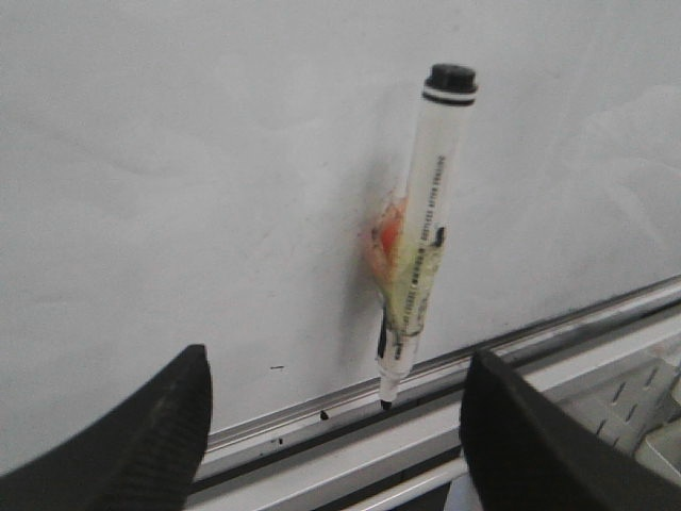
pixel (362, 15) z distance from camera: 15 centimetres
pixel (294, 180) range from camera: 17 centimetres
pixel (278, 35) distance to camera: 14 centimetres
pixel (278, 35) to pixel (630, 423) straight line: 47 centimetres
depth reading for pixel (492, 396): 10 centimetres
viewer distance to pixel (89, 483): 6 centimetres
